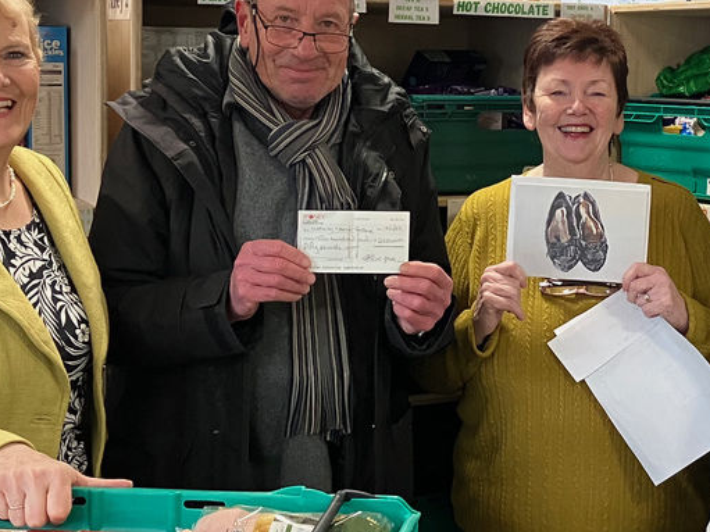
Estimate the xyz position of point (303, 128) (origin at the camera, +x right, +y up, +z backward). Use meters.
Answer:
(-0.08, 0.23, -2.35)

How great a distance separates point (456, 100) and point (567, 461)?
971 millimetres

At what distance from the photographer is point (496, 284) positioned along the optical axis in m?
2.40

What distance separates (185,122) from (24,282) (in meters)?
0.44

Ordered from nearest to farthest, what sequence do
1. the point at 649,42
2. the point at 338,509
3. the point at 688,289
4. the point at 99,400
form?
the point at 338,509 < the point at 99,400 < the point at 688,289 < the point at 649,42

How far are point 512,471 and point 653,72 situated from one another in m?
1.12

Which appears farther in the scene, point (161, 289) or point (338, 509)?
point (161, 289)

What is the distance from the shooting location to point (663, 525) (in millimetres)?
2516

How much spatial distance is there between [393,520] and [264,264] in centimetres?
80

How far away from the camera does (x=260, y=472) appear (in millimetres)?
2374

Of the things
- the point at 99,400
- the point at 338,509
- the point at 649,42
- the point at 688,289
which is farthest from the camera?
the point at 649,42

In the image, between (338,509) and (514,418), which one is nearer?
(338,509)

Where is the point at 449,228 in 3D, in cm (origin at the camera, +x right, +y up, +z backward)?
(19, 7, -269)

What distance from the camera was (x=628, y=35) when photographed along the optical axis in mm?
3127

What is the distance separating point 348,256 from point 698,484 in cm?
86

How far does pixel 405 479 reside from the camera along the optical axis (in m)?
2.51

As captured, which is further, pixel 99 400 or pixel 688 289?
pixel 688 289

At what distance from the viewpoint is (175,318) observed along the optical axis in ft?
7.31

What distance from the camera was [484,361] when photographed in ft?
8.33

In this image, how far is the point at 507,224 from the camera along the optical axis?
8.32 ft

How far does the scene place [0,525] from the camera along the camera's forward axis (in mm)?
1525

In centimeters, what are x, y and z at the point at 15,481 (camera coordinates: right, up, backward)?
(-35, -23, -148)

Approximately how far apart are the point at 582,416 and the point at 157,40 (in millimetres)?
1269
